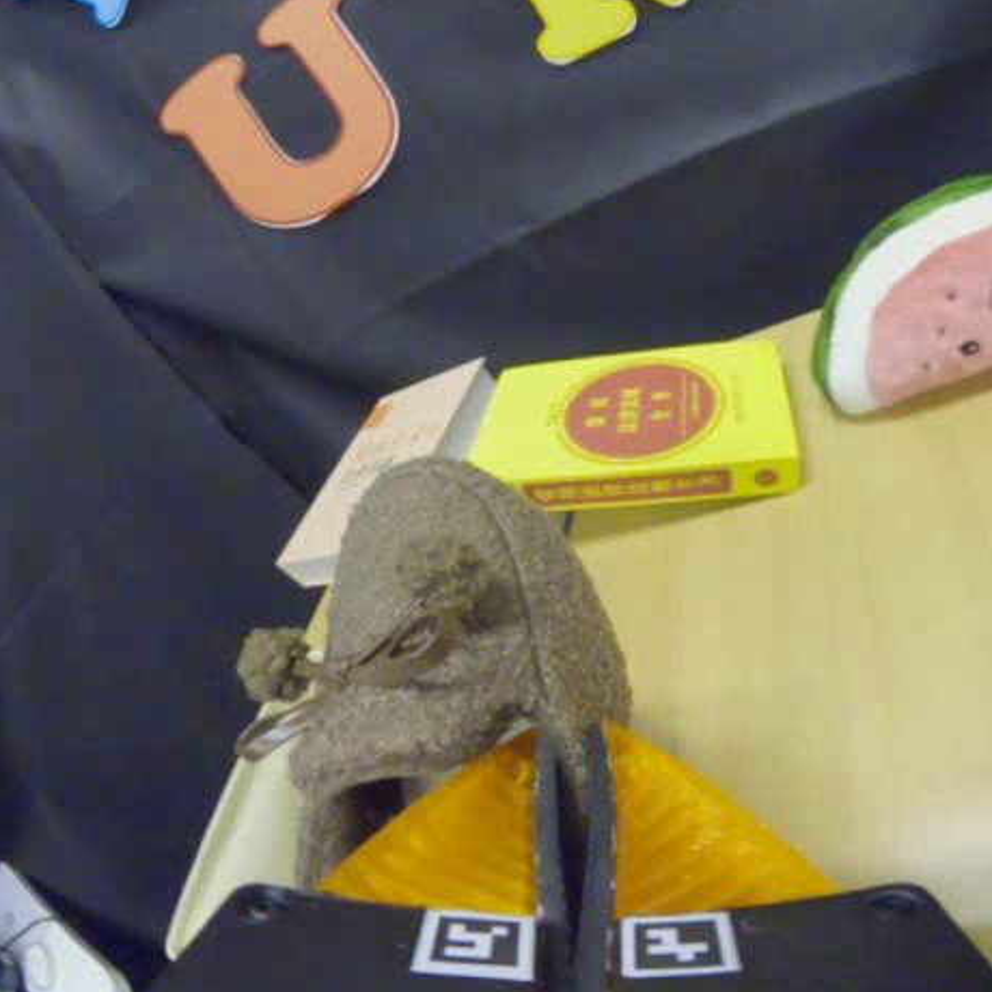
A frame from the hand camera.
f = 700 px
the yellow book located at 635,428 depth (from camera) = 54.4 centimetres.
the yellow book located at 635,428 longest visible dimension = 25.8 centimetres.
